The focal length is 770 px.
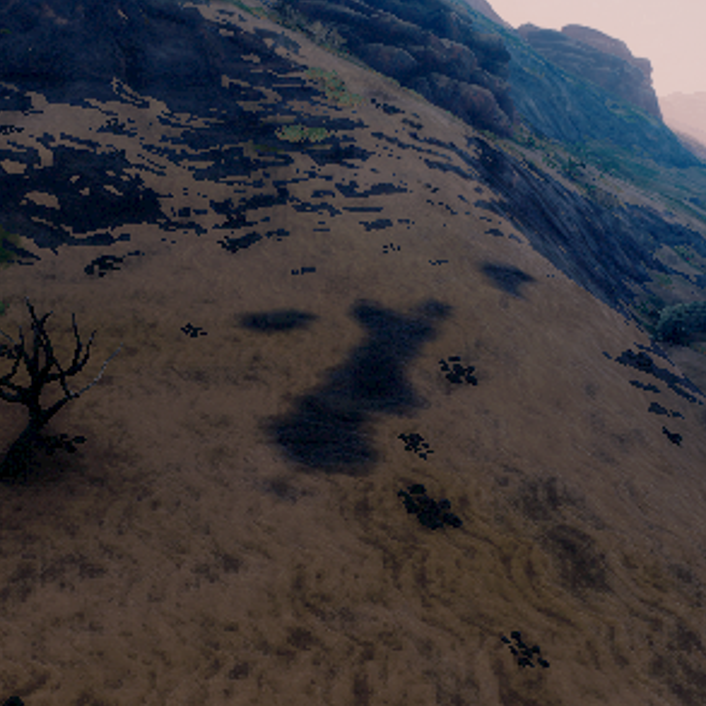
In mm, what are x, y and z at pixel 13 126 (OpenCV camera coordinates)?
(-7854, -5115, 17502)

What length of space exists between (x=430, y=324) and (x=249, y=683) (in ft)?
31.2

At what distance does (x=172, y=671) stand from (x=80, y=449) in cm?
389

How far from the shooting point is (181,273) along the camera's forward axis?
49.3 feet

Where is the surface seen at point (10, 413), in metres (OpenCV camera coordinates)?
(-4.40, 0.79, 9.37)

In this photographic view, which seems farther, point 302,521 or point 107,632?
point 302,521

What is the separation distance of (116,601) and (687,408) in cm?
1243

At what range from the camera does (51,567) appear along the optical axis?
658 cm

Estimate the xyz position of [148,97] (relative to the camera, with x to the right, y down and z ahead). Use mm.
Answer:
(-5520, -6620, 20690)

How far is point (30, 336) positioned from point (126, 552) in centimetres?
615

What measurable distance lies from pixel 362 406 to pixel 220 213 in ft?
24.9

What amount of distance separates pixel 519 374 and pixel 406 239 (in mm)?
5006

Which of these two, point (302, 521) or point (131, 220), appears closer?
point (302, 521)

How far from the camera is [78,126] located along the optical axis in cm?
1826

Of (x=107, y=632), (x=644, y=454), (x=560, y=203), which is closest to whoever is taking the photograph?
(x=107, y=632)

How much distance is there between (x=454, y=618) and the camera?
7.39 m

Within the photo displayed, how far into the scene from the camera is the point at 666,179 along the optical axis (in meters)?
56.5

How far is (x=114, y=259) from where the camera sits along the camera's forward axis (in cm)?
1525

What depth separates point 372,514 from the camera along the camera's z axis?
8.97m

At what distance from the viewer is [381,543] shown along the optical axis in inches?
332

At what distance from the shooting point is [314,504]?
8886mm

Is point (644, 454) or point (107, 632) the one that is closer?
point (107, 632)

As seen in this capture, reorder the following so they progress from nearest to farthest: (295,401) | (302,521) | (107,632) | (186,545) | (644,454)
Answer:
(107,632) < (186,545) < (302,521) < (295,401) < (644,454)
